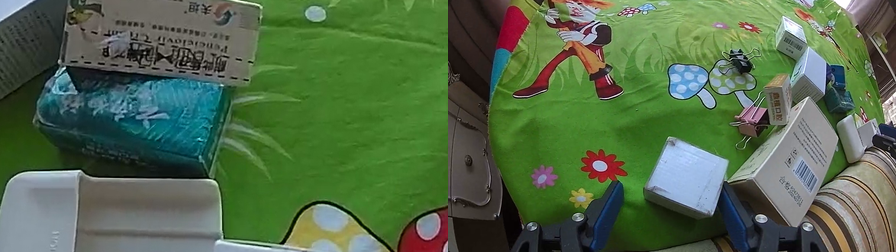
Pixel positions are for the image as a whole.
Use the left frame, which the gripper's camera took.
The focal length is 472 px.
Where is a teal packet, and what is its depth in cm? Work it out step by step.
Position in the image: (133, 123)
Opposite edges: (124, 162), (138, 76)
Size in the image = √((138 − 124)² + (162 − 76)²) = 87 px
Physical size ≈ 3.2 cm
Distance = focal length × physical size ÷ size in the image = 472 × 3.2 ÷ 87 = 17.4 cm
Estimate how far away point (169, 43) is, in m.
0.16
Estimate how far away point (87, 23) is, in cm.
15.1
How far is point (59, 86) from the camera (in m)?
0.17
